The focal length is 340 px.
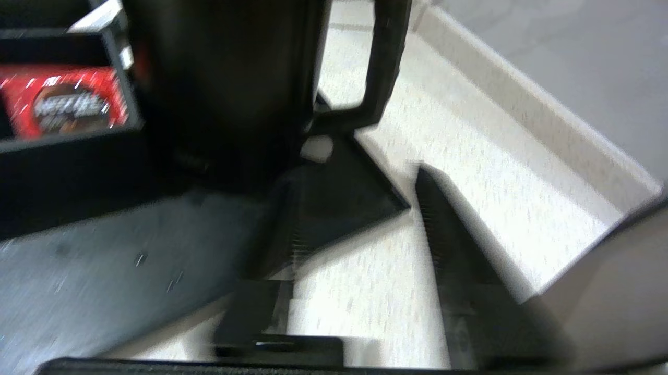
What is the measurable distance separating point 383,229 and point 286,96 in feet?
0.434

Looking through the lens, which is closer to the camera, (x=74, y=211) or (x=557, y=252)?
(x=74, y=211)

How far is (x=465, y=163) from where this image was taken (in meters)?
0.360

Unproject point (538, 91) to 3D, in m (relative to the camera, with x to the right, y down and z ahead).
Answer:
(0.259, -0.124, 0.424)

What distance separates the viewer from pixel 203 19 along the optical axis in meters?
0.171

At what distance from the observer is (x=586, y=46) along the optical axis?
14.89 inches

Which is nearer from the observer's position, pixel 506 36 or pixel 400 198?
pixel 400 198

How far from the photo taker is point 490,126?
41.6 cm

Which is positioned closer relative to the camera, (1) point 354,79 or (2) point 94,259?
(2) point 94,259

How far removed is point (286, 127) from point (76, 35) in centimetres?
15.4

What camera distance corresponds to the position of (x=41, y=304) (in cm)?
19.4

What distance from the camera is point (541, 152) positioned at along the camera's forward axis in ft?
1.349

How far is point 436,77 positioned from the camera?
456mm

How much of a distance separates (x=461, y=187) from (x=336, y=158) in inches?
5.10

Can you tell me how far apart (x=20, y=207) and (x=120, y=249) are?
59 mm

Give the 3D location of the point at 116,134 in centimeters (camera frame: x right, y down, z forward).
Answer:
(-13.7, -3.4, 20.9)

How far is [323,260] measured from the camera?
0.825 feet

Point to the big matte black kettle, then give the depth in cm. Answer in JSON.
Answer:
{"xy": [229, 88], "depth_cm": 20.4}
